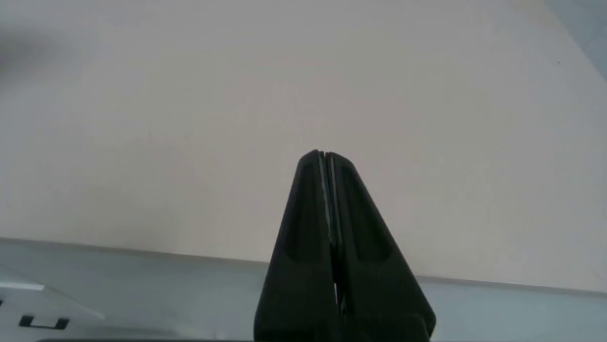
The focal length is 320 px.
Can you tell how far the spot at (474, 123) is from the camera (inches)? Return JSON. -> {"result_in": 16.6}
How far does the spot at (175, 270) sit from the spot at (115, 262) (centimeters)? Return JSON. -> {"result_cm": 6.2}
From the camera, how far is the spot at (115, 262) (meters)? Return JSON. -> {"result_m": 0.325}
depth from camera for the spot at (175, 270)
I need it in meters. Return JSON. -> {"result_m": 0.325}
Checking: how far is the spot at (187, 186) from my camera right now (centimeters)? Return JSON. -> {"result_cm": 34.4}
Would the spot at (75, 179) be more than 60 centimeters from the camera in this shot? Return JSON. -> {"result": false}
